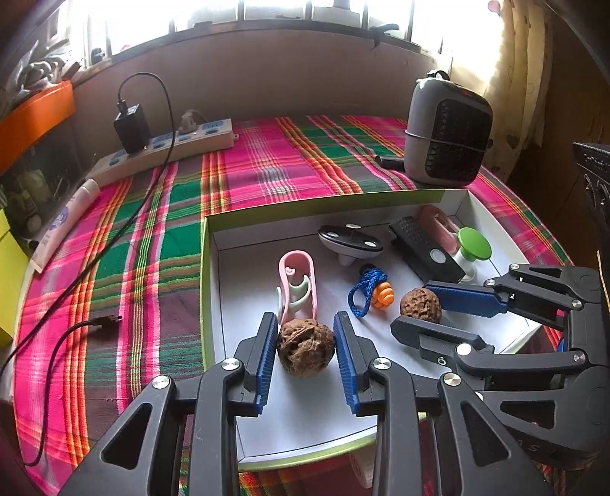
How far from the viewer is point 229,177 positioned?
240 mm

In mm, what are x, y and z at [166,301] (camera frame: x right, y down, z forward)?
(-97, 29, 142)

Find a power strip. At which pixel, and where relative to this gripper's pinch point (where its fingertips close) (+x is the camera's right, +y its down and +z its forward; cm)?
[164,153], offset (-19.8, -18.4, 13.3)

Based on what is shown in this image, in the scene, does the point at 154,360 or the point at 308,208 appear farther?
the point at 308,208

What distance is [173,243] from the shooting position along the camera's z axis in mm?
175

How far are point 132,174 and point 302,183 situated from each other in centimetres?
25.7

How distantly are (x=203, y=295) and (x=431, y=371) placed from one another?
0.137m

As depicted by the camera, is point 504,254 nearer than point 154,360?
No

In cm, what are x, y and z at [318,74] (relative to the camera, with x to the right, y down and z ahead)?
(2.9, -38.9, 38.2)

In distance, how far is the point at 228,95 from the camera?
0.361 meters

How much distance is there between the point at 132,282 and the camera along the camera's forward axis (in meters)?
0.149

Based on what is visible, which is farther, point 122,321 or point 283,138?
point 283,138

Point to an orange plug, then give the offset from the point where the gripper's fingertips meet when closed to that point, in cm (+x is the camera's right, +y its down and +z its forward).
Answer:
(384, 295), offset (4.6, -1.4, 0.1)

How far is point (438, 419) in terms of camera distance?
0.183 ft

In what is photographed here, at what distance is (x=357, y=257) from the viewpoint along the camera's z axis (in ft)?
0.504

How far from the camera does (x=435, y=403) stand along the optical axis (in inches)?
2.41

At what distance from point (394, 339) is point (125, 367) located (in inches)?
6.86

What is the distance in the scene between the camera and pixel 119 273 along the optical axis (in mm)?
153

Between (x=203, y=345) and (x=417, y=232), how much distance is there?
0.512 feet

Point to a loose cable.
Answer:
(95, 322)
